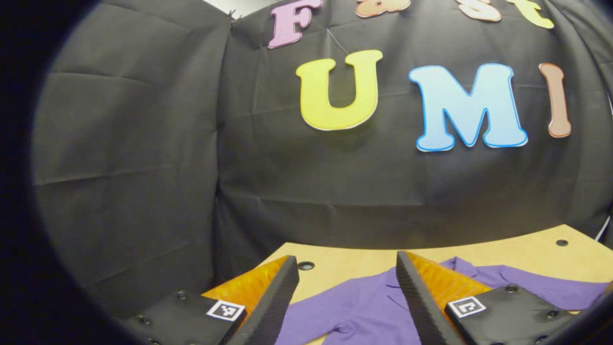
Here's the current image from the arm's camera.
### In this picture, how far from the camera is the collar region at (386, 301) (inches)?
14.8

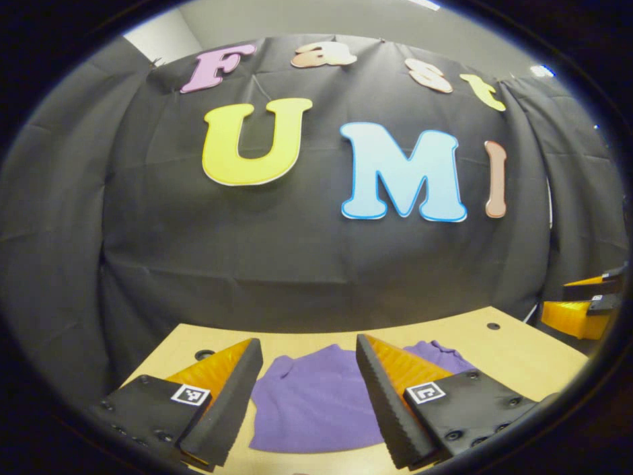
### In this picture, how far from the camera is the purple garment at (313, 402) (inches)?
10.9

